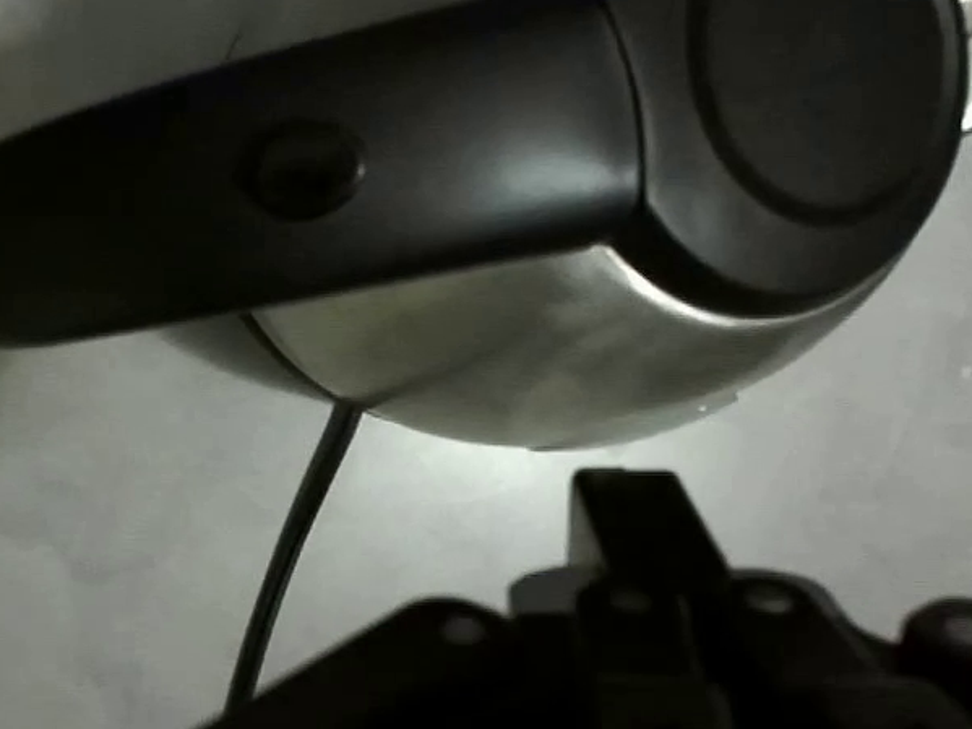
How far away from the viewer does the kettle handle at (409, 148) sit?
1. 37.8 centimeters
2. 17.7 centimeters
2
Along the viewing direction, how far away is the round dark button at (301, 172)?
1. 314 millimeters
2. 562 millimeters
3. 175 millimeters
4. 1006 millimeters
3
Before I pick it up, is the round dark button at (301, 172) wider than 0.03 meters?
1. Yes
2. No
2
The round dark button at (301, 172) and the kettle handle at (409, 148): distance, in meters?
0.017 meters
